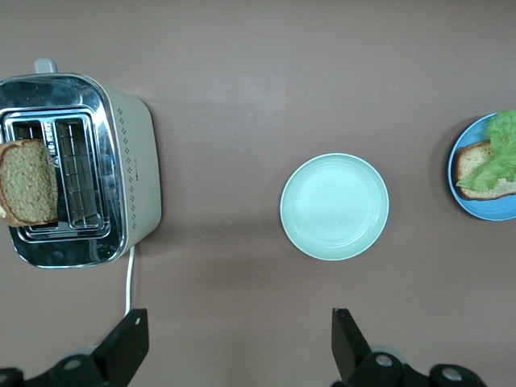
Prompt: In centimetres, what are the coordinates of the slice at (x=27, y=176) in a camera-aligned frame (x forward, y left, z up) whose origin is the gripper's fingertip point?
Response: [21.7, 27.6, 8.7]

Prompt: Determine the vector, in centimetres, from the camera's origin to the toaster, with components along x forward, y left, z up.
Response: [38.6, 20.5, 8.2]

